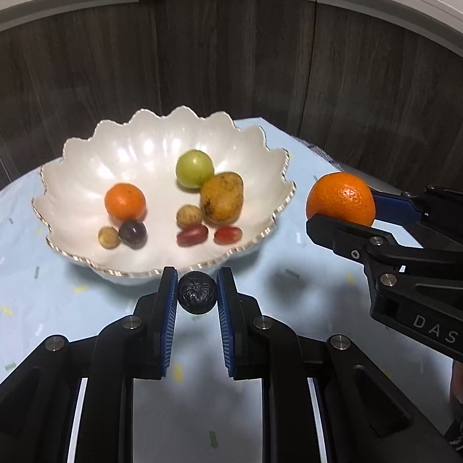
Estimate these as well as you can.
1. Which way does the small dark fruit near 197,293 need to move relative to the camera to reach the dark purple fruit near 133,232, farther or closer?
Farther.
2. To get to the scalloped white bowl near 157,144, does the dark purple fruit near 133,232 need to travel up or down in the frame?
Up.
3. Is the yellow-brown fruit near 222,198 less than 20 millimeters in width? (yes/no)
No.
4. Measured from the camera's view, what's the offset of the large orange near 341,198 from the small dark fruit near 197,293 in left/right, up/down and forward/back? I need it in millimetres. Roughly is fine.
79 millimeters to the right, 44 millimeters up and 13 millimeters forward.
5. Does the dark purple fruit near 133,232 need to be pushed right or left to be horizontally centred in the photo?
Right.
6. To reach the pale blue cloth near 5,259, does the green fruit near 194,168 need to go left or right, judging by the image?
Left.
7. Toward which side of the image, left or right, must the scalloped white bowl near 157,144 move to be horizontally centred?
Right.
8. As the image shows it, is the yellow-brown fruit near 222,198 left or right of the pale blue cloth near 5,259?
Right.
